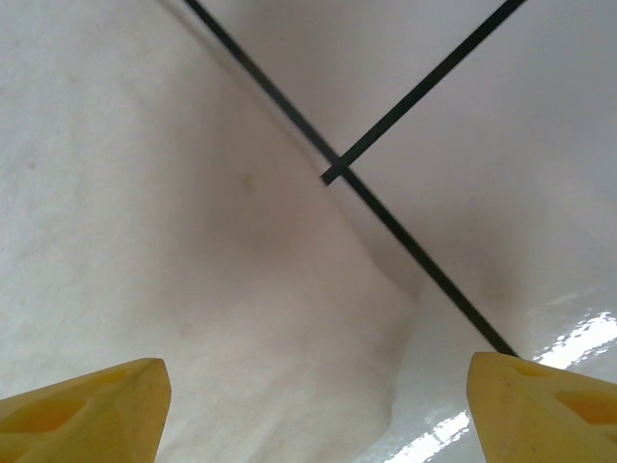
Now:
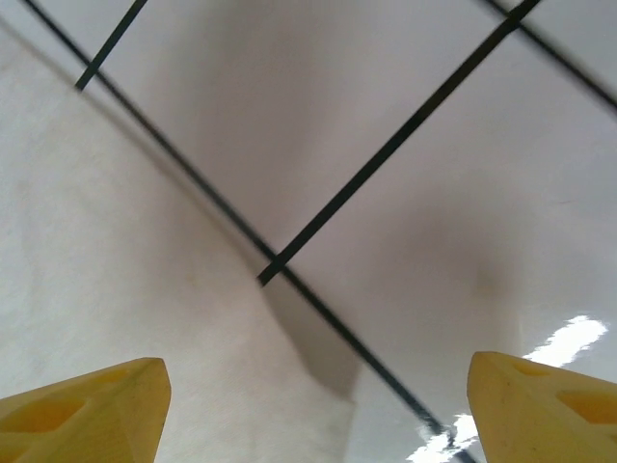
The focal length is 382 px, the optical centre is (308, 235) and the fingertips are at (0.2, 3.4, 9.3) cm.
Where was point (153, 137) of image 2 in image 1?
[213, 32]
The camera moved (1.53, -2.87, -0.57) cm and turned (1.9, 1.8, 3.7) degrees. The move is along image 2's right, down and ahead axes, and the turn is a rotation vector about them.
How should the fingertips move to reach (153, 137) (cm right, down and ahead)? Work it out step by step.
Match in image 1: (213, 32)
Lens distortion: small
With the camera's turn undone = (213, 32) rotated by (-1.9, -1.8, -3.7) degrees = (189, 53)
Parallax in y = 53 − 137 = -84 px
Pixels from centre = 53 − 235 = -182 px
Depth = (focal length × move down − pixels from centre × move ahead) ÷ parallax = (382 × (-2.87) − (-182) × (-0.57)) ÷ (-84) = (-1096.34 − 103.74) ÷ (-84) = -1200.08 ÷ (-84) = 14.3 cm
Right of the camera = (x − centre x) × depth ÷ focal length = (153 − 308) × 14.3 ÷ 382 = -5.8 cm
Down from the camera = (y − centre y) × depth ÷ focal length = (137 − 235) × 14.3 ÷ 382 = -3.7 cm
From the fingertips = (right, down, depth) − fingertips = (-5.8, -3.7, 14.3) − (0.2, 3.4, 9.3) = (-6.0, -7.1, 5.0) cm
If I closed now, would that point be between the fingertips? no
